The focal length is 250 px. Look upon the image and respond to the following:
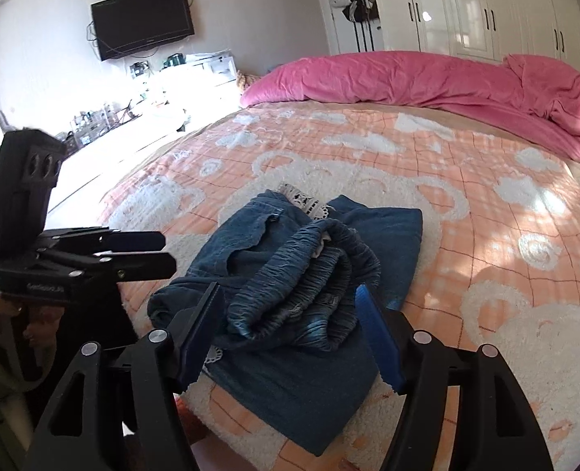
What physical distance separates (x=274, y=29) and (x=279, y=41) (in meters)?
0.165

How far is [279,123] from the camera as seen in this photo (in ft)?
2.155

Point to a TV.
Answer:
(141, 21)

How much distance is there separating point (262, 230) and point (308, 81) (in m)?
0.862

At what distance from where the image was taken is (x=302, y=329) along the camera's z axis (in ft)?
0.508

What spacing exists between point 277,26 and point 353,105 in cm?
226.4

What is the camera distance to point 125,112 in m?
1.285

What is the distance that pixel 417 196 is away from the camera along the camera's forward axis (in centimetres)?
30.1

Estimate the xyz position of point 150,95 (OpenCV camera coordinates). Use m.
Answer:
(-0.906, -0.899, 1.254)

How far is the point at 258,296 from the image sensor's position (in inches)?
5.98

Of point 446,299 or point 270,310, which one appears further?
point 446,299

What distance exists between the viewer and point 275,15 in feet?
6.373

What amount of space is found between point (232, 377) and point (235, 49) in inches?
97.76

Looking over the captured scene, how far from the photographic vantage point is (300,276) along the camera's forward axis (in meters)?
0.161

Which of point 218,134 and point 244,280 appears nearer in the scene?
point 244,280

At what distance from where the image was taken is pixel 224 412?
0.159 meters

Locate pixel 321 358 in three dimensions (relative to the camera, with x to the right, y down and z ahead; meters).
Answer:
(0.022, 0.086, 0.160)

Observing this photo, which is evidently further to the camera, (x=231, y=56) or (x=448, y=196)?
(x=231, y=56)
